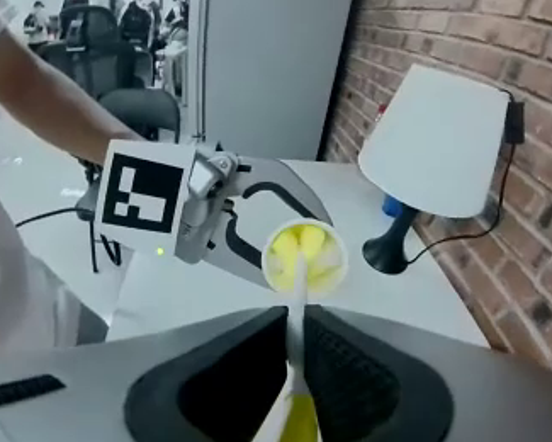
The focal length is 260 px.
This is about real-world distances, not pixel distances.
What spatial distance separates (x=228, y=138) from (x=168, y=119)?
14.43 inches

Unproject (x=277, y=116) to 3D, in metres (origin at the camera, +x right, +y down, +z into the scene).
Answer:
(0.003, -0.407, 0.951)

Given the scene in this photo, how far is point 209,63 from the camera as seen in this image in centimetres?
78.0

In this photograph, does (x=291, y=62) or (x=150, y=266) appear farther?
(x=291, y=62)

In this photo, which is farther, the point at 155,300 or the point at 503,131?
the point at 155,300

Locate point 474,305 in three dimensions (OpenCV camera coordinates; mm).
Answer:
(372, 174, 408)

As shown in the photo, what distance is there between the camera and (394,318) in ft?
1.315

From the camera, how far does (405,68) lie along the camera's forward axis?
55.8 centimetres

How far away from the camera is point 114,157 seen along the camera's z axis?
0.162 metres

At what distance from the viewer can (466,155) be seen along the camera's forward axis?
0.260m

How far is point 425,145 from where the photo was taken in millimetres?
280

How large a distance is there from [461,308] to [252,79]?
36.06 inches

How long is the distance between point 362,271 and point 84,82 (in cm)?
141.6

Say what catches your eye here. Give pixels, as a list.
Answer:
- cup (303, 257)

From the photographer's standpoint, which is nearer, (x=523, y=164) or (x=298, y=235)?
(x=298, y=235)

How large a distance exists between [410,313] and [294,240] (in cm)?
32.2

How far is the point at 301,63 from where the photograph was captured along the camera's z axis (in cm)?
82.0

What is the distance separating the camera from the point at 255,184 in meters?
0.227
